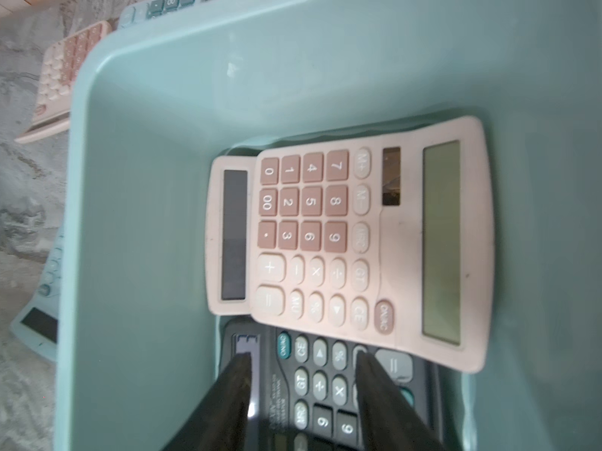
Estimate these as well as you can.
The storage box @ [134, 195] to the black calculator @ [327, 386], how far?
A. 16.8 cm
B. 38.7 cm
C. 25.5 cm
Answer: A
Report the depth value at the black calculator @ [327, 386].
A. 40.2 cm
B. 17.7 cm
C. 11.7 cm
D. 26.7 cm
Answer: B
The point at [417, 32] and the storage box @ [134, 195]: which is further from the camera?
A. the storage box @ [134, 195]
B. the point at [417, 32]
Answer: A
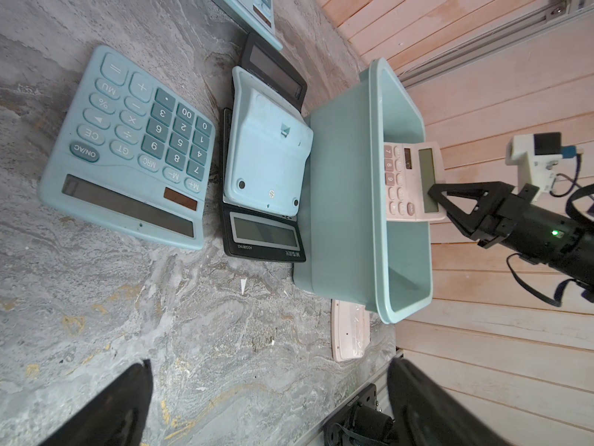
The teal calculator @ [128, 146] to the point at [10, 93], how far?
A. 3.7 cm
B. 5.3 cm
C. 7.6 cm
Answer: C
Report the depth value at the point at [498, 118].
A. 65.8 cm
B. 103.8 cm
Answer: A
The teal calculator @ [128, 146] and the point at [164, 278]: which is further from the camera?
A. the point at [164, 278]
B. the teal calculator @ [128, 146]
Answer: A
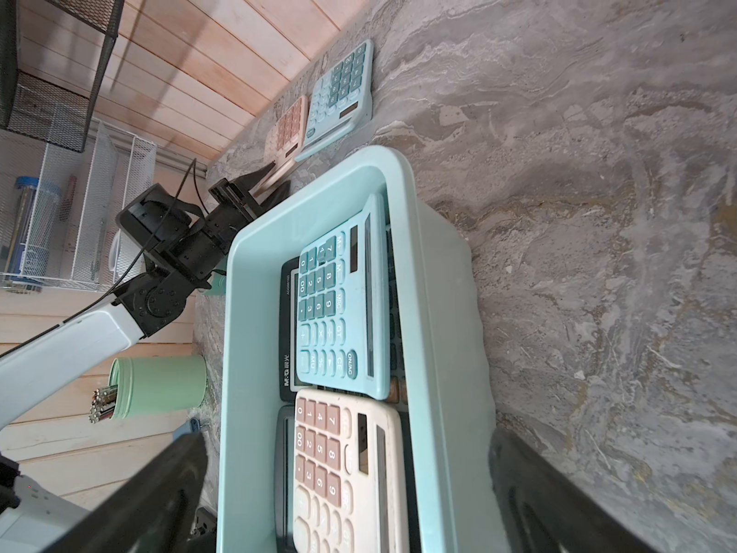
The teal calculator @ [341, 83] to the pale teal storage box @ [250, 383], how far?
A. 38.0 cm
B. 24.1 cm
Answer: A
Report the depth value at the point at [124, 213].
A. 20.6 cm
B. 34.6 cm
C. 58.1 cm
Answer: B
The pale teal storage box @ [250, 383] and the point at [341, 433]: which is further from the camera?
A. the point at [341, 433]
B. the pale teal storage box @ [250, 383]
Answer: B
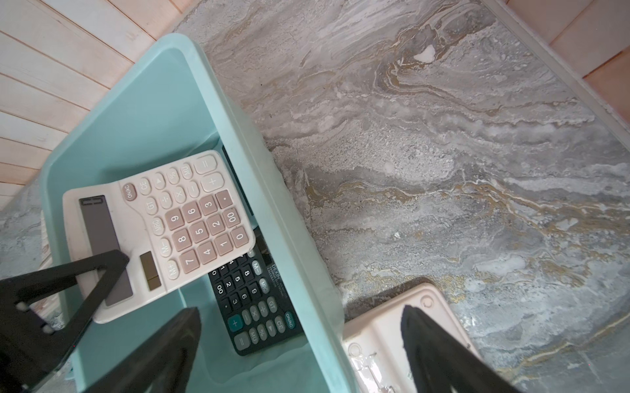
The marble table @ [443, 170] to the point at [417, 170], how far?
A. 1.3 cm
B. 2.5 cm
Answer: B
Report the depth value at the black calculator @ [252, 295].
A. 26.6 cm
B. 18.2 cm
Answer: A
